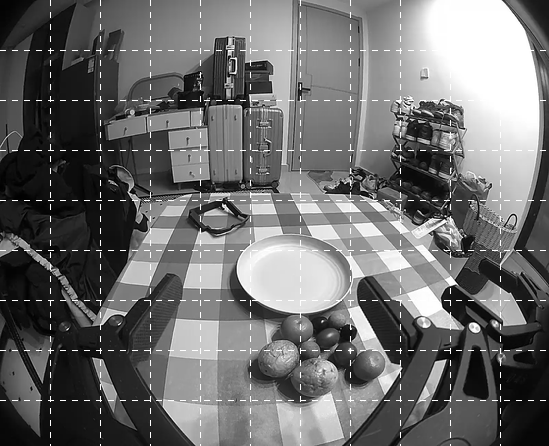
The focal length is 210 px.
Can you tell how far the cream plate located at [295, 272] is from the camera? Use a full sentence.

The cream plate located at [295, 272] has a depth from the camera of 14.4 inches.

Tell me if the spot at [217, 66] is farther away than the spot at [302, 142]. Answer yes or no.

No.

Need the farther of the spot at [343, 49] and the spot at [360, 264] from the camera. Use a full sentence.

Depth comparison of the spot at [343, 49] and the spot at [360, 264]: the farther is the spot at [343, 49].

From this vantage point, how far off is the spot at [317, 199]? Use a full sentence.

In camera coordinates, the spot at [317, 199] has a depth of 26.5 inches.

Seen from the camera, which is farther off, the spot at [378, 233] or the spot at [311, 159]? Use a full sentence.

Comparing the spot at [311, 159] and the spot at [378, 233], the more distant object is the spot at [311, 159].

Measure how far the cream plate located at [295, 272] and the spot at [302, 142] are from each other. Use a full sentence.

As the crow flies, the cream plate located at [295, 272] to the spot at [302, 142] is 88.5 inches.

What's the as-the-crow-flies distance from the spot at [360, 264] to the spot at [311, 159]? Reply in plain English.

Straight-line distance, the spot at [360, 264] to the spot at [311, 159]: 89.5 inches.

